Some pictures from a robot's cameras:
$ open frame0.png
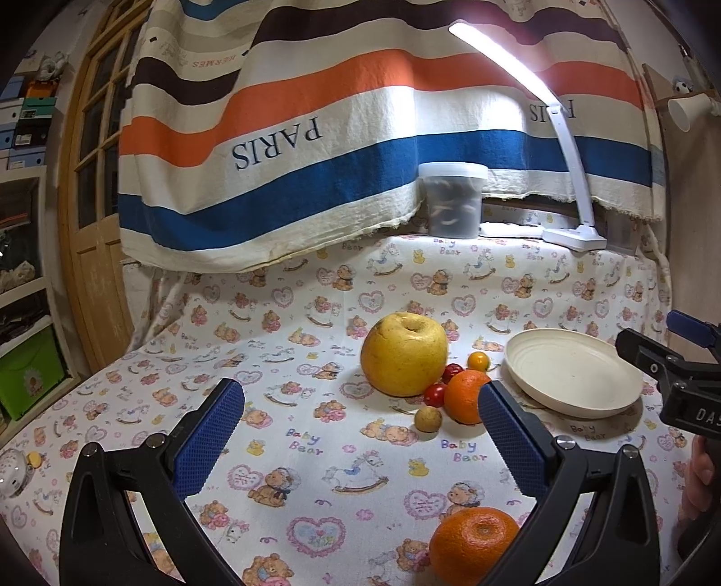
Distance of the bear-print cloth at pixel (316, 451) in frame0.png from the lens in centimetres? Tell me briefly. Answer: Roughly 20.0 centimeters.
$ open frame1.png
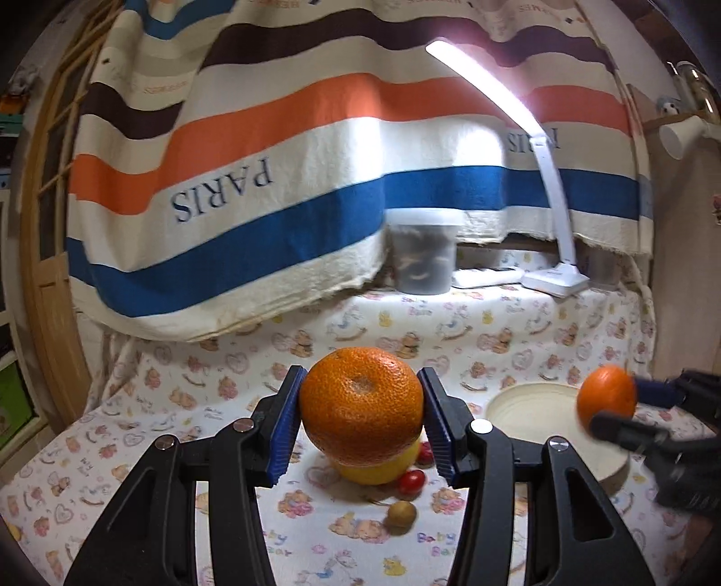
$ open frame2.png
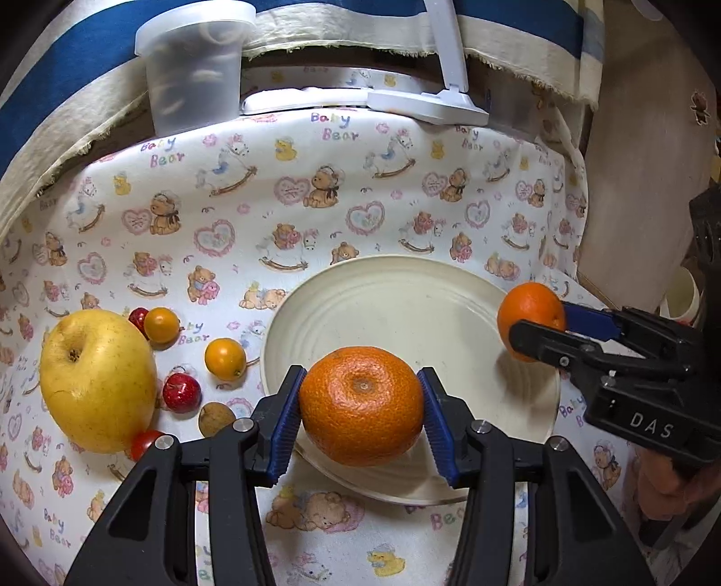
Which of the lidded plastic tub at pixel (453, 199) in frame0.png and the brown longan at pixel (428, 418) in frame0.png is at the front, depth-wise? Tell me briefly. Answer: Going with the brown longan.
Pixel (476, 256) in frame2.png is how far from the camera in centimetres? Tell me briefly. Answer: About 29.7 centimeters from the camera.
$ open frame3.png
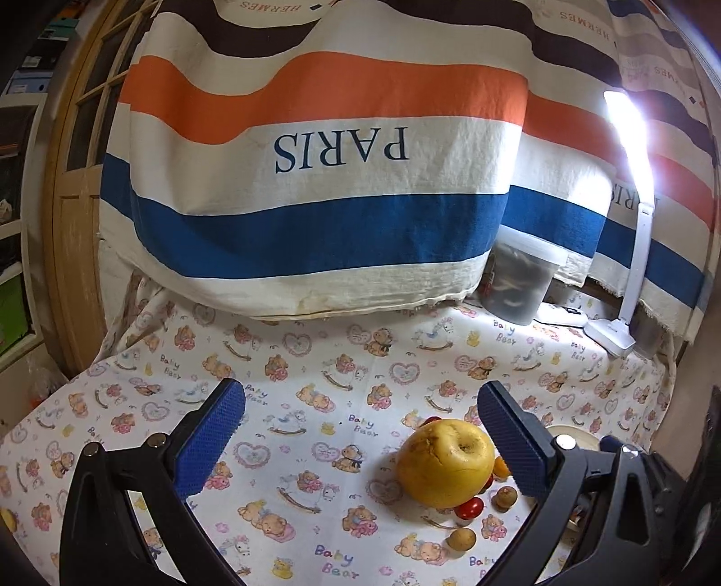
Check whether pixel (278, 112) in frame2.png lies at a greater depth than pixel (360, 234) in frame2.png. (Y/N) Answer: N.
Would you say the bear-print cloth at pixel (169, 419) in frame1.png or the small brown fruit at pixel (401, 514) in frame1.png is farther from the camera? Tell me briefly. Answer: The bear-print cloth, by depth.
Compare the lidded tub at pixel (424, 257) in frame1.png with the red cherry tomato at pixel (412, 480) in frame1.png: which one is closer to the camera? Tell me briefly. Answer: It looks like the red cherry tomato is nearer.
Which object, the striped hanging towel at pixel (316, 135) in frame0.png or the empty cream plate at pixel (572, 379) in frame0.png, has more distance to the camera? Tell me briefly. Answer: the striped hanging towel
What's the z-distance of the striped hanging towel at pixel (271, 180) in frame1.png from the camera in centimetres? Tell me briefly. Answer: 27.1 centimeters from the camera.
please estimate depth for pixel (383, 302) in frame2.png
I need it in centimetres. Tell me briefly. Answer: 22.1 centimeters.
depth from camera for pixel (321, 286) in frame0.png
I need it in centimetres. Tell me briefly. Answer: The depth is 39.5 centimeters.
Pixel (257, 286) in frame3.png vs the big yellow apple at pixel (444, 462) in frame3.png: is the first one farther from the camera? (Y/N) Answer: Y.
